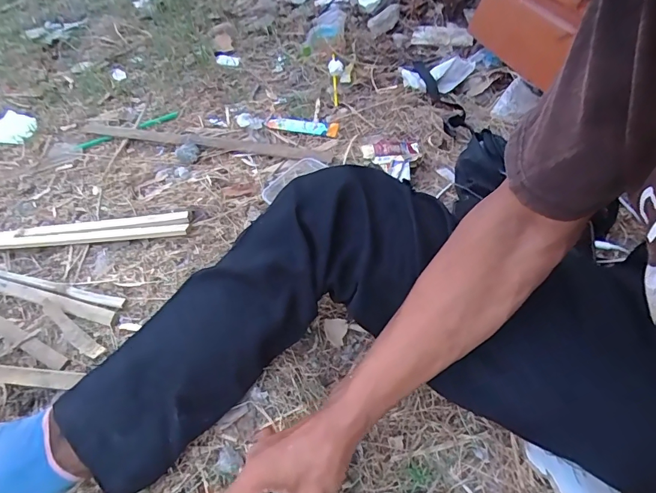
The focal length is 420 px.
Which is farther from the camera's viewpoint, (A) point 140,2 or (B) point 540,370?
(A) point 140,2

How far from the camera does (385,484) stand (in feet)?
1.323

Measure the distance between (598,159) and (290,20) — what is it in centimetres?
106.4

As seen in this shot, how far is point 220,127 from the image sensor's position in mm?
831

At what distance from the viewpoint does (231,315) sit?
41.8 centimetres

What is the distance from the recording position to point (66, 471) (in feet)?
1.321

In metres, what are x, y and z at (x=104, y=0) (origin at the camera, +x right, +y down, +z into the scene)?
(-0.727, -0.798, 1.372)

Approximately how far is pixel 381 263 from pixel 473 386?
5.96 inches

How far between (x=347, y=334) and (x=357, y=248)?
0.145 meters

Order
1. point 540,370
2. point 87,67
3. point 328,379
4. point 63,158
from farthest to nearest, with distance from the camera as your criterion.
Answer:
point 87,67
point 63,158
point 328,379
point 540,370

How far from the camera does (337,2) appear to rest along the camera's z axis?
1185mm

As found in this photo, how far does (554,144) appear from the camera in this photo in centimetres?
27.5

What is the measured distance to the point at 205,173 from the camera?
29.03 inches

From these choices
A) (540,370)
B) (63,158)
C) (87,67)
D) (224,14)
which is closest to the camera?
(540,370)

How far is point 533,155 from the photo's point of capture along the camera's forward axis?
294mm

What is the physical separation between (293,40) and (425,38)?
0.326 metres

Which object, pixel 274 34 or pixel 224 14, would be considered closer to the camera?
pixel 274 34

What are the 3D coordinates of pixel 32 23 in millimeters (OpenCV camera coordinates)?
(-901, -680, 1285)

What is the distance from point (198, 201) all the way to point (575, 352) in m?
0.553

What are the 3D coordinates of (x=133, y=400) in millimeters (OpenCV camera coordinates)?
(-187, 147, 404)

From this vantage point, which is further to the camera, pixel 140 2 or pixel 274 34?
pixel 140 2

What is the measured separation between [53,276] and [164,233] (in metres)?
0.171

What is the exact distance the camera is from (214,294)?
0.425 metres
